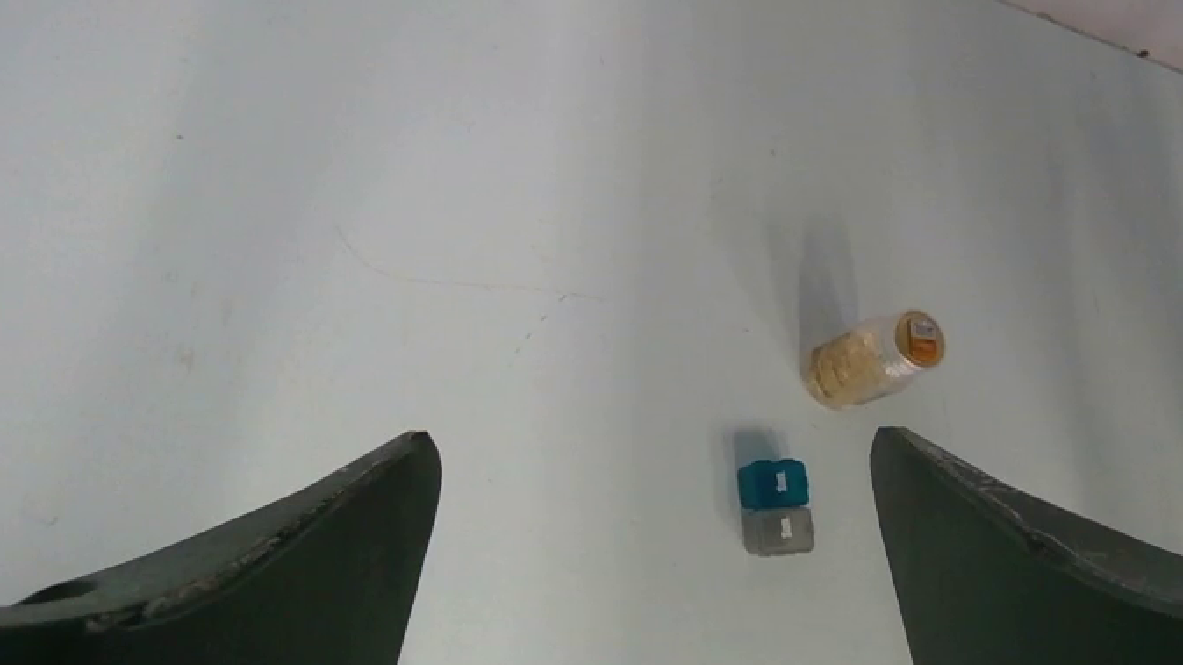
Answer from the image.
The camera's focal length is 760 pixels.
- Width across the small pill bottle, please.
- 46 millimeters
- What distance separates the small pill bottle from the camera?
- 455 millimeters
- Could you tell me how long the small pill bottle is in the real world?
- 98 millimeters
